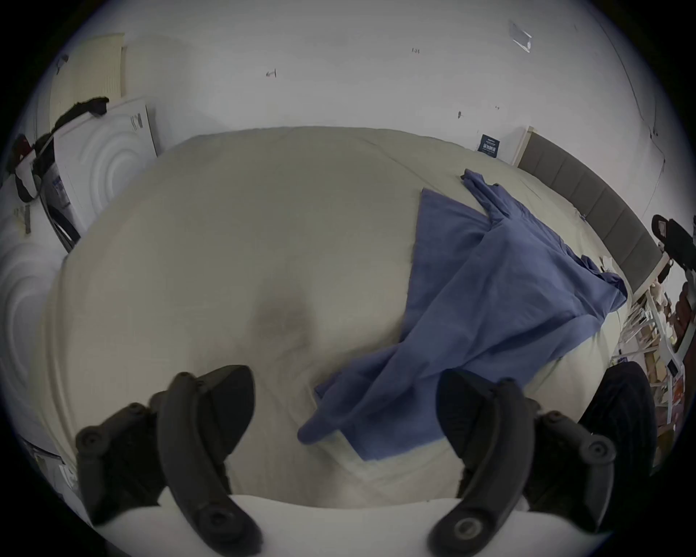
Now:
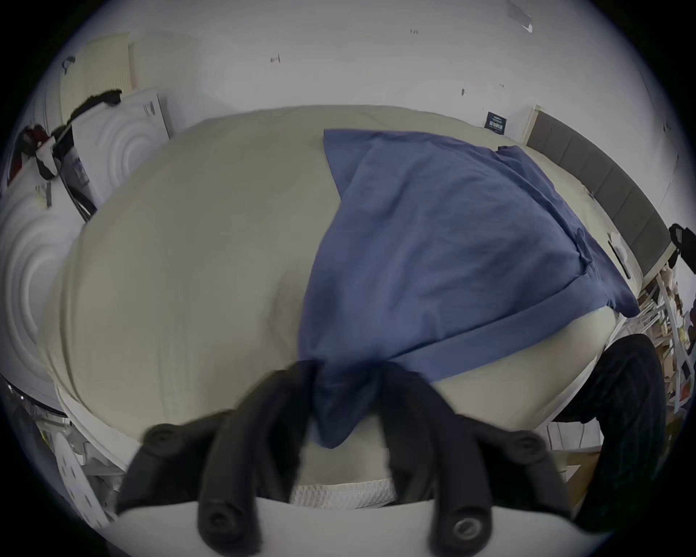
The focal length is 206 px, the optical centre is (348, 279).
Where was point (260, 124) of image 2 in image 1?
[257, 148]
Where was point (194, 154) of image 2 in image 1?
[184, 184]
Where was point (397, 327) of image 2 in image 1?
hidden
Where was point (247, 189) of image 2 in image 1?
[258, 254]
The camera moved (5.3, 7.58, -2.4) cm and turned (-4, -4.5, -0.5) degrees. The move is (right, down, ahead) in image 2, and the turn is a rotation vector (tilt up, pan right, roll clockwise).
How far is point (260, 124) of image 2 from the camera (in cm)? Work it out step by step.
Match in image 1: (257, 148)
Lens distortion: too large to triangulate
Depth ≈ 45.0 cm
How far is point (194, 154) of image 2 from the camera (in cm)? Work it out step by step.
Match in image 1: (184, 184)
Lens distortion: too large to triangulate
Depth ≈ 33.5 cm
